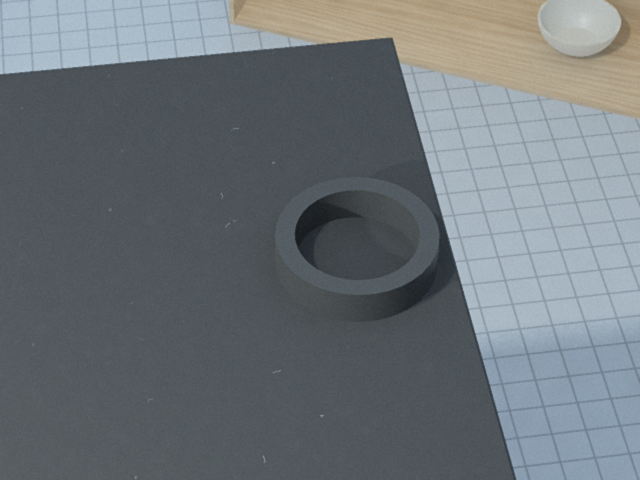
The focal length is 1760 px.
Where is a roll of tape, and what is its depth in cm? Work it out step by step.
Pixel: (356, 293)
Endpoints: (275, 249), (438, 249)
Size in pixels = 438 - 275 = 163 px
Physical size ~ 9.8 cm
Distance = focal length * physical size / size in pixels = 1760 * 9.8 / 163 = 105.8 cm
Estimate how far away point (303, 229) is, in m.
1.091
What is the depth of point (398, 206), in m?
1.088
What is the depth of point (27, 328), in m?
1.045
